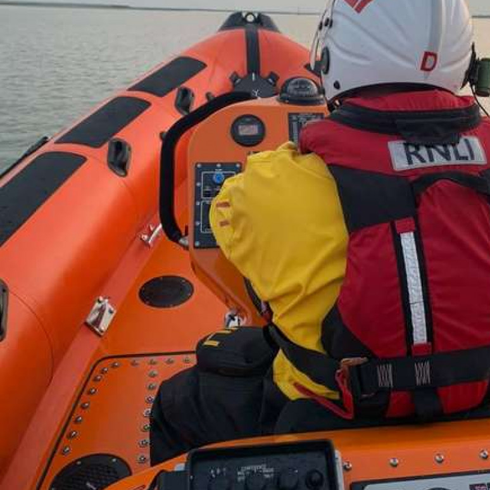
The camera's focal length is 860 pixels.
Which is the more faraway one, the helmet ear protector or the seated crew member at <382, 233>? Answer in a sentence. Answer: Measured from the camera, the farther of the helmet ear protector and the seated crew member at <382, 233> is the helmet ear protector.
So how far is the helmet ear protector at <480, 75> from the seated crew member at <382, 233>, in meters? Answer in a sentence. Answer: The distance separating the helmet ear protector at <480, 75> and the seated crew member at <382, 233> is roughly 0.47 m.
